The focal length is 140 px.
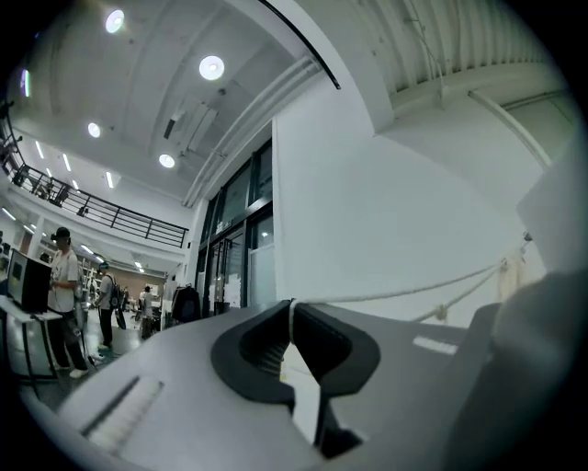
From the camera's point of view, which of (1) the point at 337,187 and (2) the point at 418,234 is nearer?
(2) the point at 418,234

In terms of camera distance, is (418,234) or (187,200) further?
(187,200)

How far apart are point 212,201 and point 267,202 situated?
3839 mm

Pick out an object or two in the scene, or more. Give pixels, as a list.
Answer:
- bag [511,273]
- string [404,294]

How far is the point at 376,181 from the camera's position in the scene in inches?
33.50

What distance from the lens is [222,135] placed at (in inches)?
144.28

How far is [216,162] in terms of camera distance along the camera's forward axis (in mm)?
3781

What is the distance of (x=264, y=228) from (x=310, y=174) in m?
1.221

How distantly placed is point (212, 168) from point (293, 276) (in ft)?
15.037

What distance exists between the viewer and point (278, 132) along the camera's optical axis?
214.0cm

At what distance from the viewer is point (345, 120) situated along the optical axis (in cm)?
119.2

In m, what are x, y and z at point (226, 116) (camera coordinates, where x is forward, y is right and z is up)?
(3.164, -1.904, 3.433)

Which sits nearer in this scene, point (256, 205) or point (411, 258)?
point (411, 258)

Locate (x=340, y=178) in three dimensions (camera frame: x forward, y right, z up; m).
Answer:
(1.056, 0.405, 0.437)

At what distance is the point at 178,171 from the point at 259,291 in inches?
218.47

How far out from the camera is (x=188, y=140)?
10.799ft

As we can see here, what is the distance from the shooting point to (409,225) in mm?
654

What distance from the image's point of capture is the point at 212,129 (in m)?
3.390
